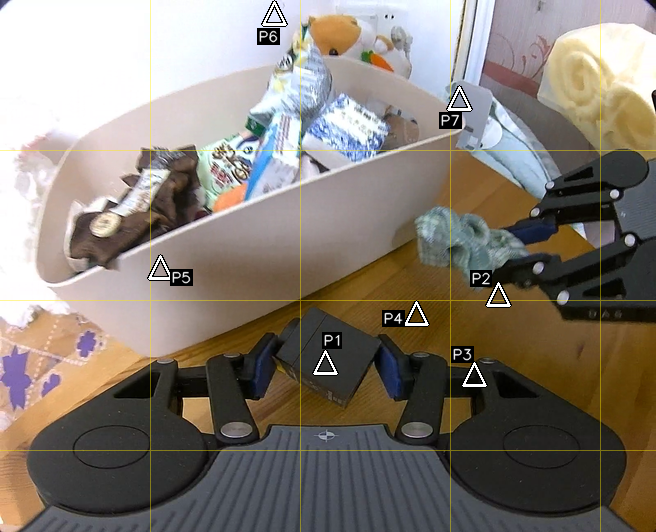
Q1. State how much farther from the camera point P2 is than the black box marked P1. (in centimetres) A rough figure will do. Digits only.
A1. 11

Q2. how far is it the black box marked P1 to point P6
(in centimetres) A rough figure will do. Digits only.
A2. 41

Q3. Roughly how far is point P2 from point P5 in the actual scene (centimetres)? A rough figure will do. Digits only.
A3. 25

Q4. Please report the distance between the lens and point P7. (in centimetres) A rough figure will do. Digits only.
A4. 41

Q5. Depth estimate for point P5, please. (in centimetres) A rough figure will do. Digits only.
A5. 13

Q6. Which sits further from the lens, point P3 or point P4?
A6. point P4

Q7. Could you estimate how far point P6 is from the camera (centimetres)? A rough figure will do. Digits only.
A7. 29

